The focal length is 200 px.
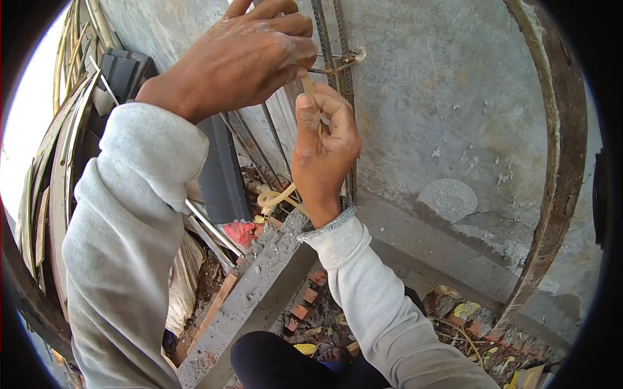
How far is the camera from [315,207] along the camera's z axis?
0.22 m

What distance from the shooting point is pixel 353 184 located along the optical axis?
0.47 metres

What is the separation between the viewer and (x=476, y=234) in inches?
13.46

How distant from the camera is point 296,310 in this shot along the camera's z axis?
1.911 ft

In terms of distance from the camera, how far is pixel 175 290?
0.61 metres

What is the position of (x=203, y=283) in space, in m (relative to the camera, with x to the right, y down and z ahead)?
(-0.453, 0.373, 0.749)

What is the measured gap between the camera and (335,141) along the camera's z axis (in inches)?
7.48

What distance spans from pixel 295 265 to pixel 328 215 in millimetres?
382

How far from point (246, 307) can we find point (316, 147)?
480 millimetres

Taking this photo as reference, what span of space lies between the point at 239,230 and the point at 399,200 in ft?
2.06

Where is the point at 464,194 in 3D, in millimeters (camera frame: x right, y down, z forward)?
(308, -10, 295)

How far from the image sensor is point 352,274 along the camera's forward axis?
0.23 metres

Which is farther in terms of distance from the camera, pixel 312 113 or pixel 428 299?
pixel 428 299

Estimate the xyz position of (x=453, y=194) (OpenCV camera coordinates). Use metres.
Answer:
(0.294, -0.010, 0.316)

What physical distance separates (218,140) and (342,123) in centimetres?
52.3

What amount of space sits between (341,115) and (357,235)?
134 millimetres

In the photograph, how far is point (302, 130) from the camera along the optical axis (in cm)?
18.8

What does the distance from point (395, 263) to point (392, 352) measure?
1.398 ft

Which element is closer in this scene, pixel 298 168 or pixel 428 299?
pixel 298 168

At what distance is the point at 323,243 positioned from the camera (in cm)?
22.9
